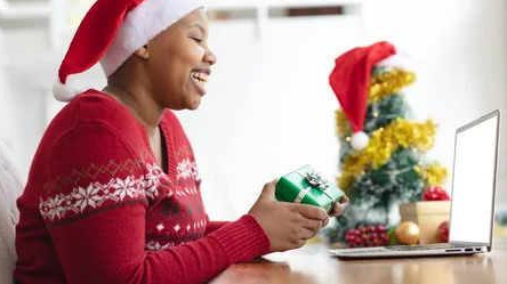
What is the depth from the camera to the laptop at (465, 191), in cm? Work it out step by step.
Edge pixels: (344, 258), (498, 110)
Actual size parallel to the image plane ~ 36.3 cm
Apparent size = sqrt((498 - 344)**2 + (258 - 110)**2) = 214 px
Focal length ~ 780 px
Depth = focal length * actual size / apparent size = 780 * 36.3 / 214 = 132.3 cm
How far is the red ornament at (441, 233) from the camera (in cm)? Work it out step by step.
Edge pixels: (443, 221), (442, 242)
Actual size parallel to the image plane ~ 4.8 cm
Apparent size = sqrt((443 - 442)**2 + (242 - 221)**2) = 21 px
Depth = focal length * actual size / apparent size = 780 * 4.8 / 21 = 178.3 cm
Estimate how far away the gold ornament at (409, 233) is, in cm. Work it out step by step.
Edge pixels: (394, 233), (420, 233)
Actual size parallel to the image plane ~ 5.8 cm
Apparent size = 420 - 394 = 26 px
Depth = focal length * actual size / apparent size = 780 * 5.8 / 26 = 174.0 cm
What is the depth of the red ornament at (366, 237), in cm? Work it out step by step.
Edge pixels: (344, 237), (389, 234)
Actual size parallel to the image plane ~ 12.2 cm
Apparent size = sqrt((389 - 344)**2 + (237 - 234)**2) = 45 px
Depth = focal length * actual size / apparent size = 780 * 12.2 / 45 = 211.5 cm
